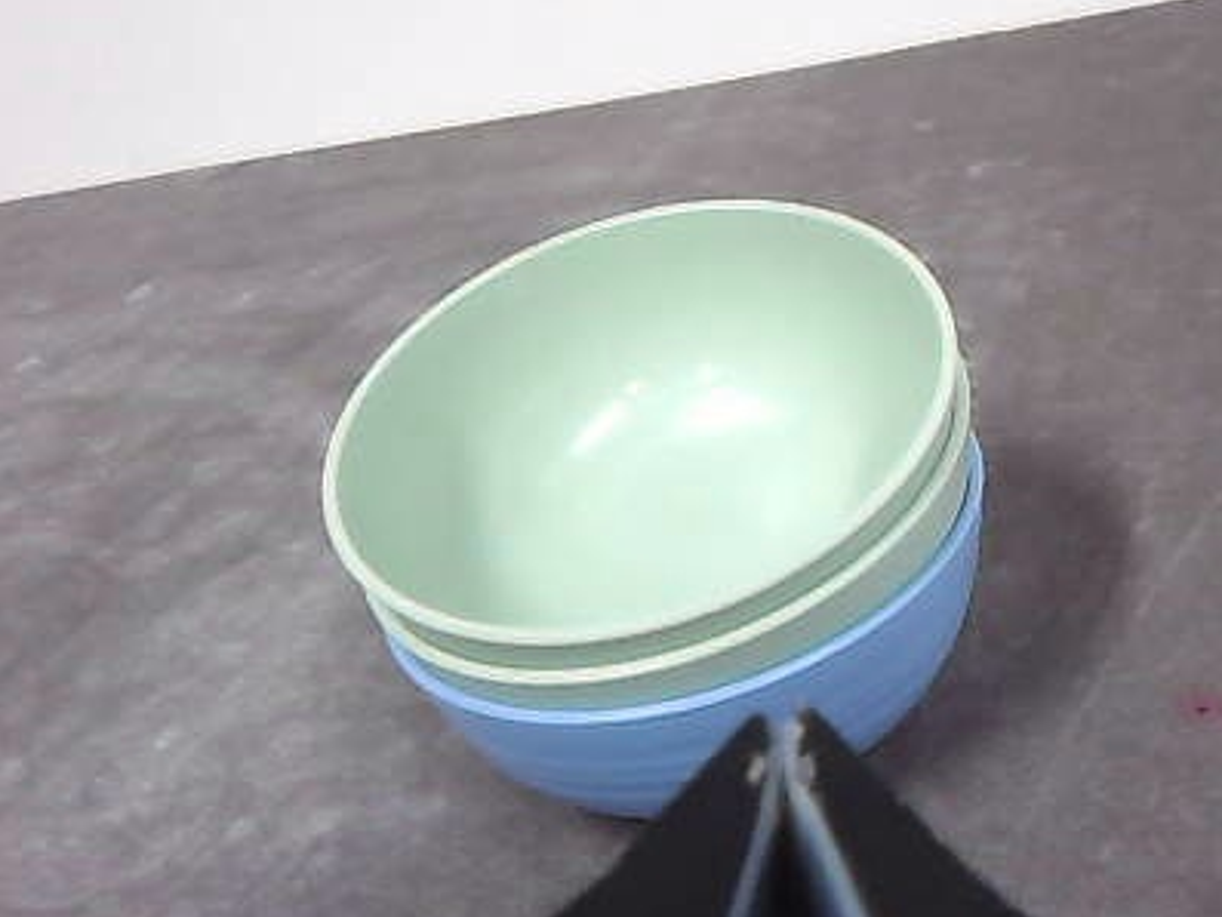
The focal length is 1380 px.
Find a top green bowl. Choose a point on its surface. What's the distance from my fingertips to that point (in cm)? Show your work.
Where the fingertips would meet: pixel (783, 749), depth ≈ 13.4 cm
Top green bowl: pixel (641, 429), depth ≈ 37.1 cm
Forward = object depth - fingertip depth = 37.1 - 13.4 = 23.7 cm
Right of the fingertips ≈ -3.8 cm
Down from the fingertips ≈ -4.0 cm
Distance = sqrt(forward^2 + right^2 + down^2) = sqrt(23.7^2 + (-3.8)^2 + (-4.0)^2) = 24.3 cm
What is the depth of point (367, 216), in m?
0.714
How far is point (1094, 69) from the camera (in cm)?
64.7
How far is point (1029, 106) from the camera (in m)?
0.627
